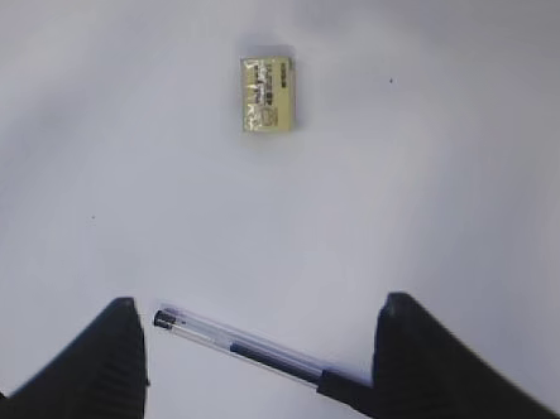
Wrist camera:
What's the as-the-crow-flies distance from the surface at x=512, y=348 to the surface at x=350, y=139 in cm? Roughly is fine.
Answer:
11
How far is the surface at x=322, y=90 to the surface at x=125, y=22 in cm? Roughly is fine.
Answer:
10
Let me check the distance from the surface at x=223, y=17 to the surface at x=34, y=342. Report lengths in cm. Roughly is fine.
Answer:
19
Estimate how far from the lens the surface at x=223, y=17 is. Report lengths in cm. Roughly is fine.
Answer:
28
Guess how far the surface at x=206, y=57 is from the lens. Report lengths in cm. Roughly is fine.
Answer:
28
